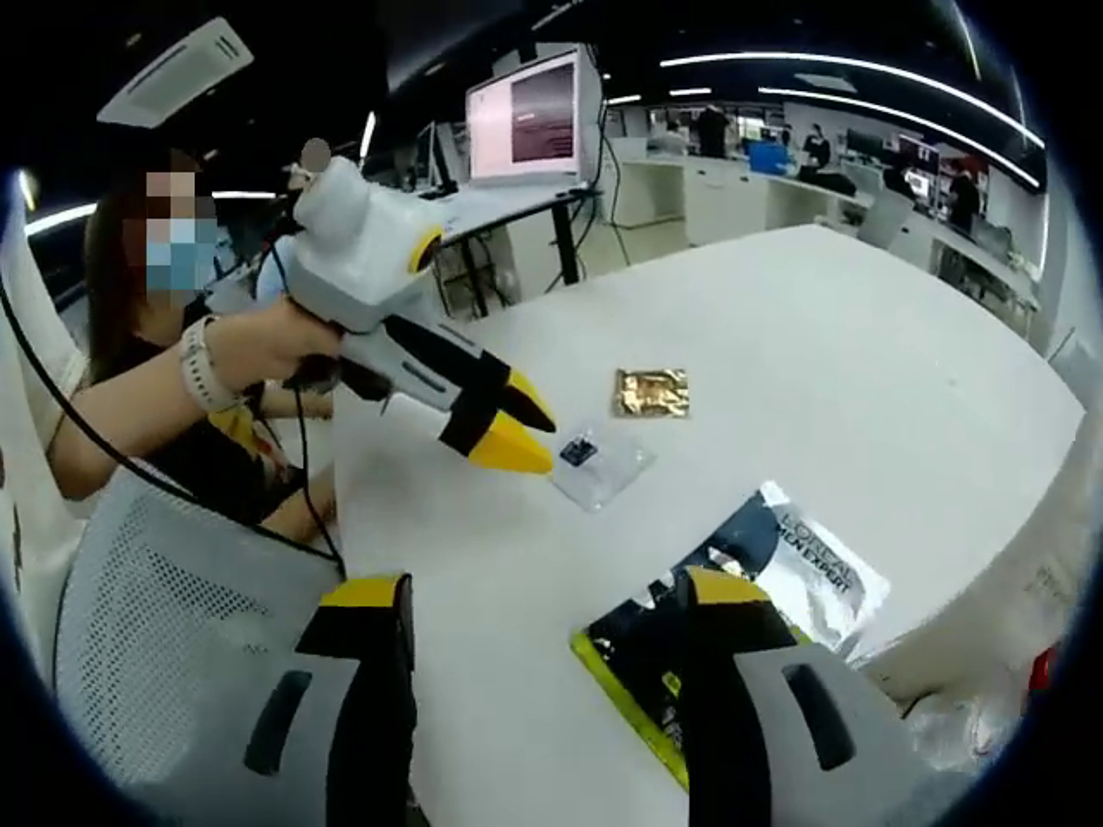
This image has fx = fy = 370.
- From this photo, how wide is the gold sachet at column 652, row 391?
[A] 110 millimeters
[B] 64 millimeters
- B
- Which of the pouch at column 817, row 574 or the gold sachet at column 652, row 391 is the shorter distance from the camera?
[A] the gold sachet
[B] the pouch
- B
